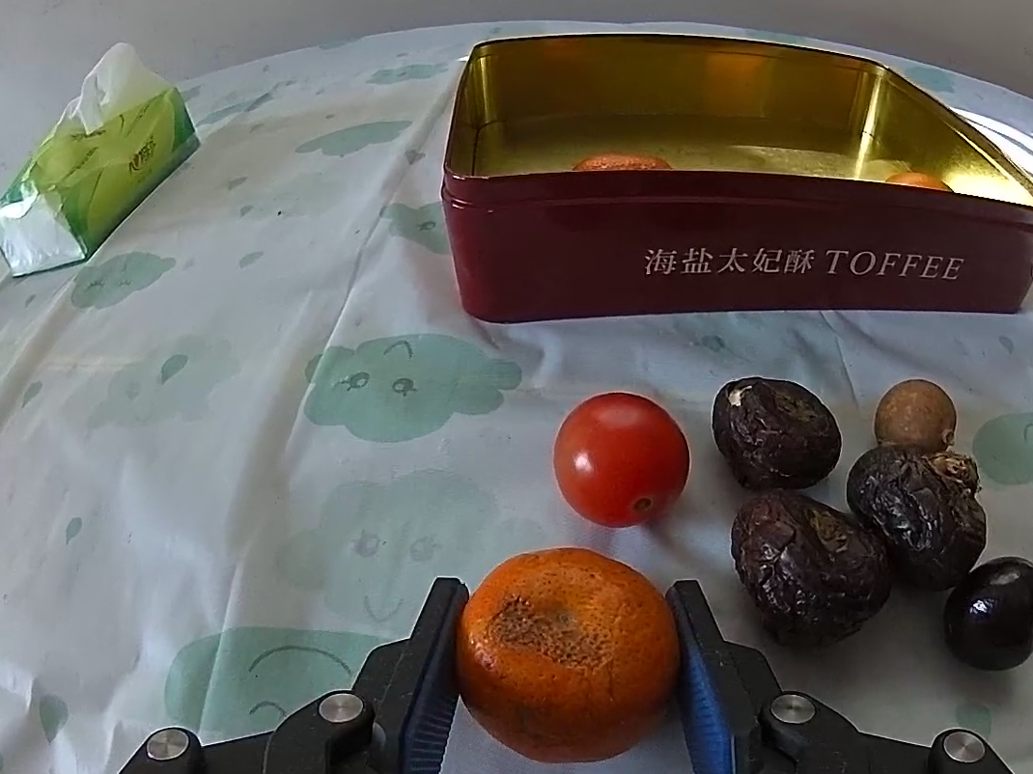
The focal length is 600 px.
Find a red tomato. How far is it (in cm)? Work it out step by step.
Pixel: (622, 455)
Edge pixels: (553, 459), (688, 459)
Span in the image = 688 − 553 = 135 px
Real span ≈ 3.0 cm
Distance = focal length × real span / span in the image = 600 × 3.0 / 135 = 13.3 cm
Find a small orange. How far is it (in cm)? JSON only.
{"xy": [563, 642], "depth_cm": 9.3}
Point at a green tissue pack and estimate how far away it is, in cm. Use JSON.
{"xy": [118, 141], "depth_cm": 24.9}
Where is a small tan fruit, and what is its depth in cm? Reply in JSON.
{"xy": [917, 416], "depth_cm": 13.5}
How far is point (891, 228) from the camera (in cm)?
16.5
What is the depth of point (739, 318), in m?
0.188
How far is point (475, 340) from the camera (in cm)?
18.3
